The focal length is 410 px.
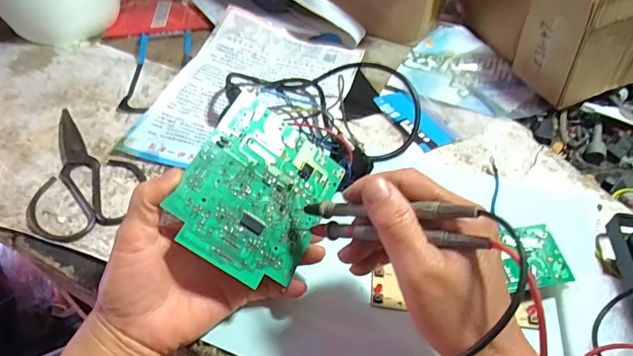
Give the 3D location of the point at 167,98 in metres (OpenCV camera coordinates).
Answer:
(-0.178, -0.095, 0.491)

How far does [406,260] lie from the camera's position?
0.218 metres

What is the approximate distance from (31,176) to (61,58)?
23.0 cm

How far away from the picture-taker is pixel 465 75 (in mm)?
530

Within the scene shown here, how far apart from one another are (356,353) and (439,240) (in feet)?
0.406

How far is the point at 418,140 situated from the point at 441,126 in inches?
1.43

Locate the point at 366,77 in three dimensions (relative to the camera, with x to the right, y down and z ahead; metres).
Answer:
(0.065, -0.131, 0.535)

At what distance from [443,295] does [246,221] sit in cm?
15.0

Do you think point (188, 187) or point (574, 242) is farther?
point (574, 242)

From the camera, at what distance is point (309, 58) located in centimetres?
56.1

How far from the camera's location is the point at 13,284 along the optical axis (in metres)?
0.990

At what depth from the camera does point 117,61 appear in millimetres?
564

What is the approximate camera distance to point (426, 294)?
210 mm

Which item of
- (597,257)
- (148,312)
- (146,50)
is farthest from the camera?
(146,50)

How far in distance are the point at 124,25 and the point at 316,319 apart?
1.850 feet

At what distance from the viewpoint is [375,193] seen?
235 mm

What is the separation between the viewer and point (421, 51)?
56.7cm

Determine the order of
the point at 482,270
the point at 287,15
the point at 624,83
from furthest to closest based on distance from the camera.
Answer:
1. the point at 287,15
2. the point at 624,83
3. the point at 482,270

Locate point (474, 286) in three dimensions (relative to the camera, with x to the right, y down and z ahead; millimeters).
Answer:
(80, 55, 209)

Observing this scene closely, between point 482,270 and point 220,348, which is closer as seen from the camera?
point 482,270

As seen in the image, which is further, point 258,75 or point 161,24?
point 161,24

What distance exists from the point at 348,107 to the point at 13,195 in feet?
1.192

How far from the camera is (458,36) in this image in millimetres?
577
